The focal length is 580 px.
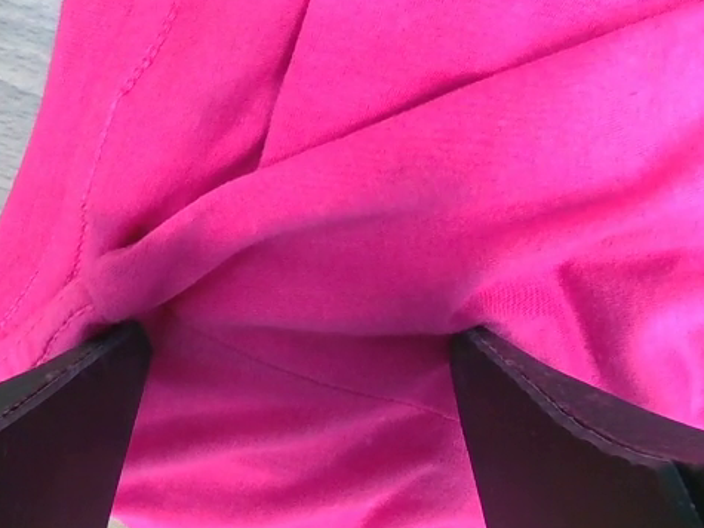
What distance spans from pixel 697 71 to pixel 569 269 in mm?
48

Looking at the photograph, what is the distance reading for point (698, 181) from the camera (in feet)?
0.428

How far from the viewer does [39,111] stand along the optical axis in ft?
0.409

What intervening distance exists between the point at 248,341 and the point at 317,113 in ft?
0.187

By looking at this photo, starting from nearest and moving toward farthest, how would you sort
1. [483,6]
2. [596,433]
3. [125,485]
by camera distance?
[596,433] → [483,6] → [125,485]

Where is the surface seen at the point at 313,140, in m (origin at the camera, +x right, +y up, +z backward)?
(-0.008, 0.027, -0.125)

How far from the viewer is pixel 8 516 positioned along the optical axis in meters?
0.083

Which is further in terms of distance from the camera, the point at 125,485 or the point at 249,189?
the point at 125,485

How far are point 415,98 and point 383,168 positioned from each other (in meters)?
0.017

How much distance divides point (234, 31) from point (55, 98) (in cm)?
4.3

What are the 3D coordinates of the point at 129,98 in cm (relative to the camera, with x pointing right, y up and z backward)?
(-4.7, 3.5, -12.0)

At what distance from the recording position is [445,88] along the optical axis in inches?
4.90

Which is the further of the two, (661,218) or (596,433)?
(661,218)

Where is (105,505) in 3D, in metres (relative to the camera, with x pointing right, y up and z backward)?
(-0.053, -0.052, -0.121)

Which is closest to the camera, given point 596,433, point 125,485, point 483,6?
point 596,433

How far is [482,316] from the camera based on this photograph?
0.138 meters

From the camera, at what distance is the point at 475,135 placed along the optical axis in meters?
0.121

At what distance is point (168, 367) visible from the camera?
0.141 metres

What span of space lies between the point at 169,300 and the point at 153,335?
0.036 ft

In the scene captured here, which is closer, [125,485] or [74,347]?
[74,347]

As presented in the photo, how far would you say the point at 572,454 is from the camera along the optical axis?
82 millimetres

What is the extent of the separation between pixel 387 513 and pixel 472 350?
0.059 metres

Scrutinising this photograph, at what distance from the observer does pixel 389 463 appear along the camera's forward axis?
0.152 metres
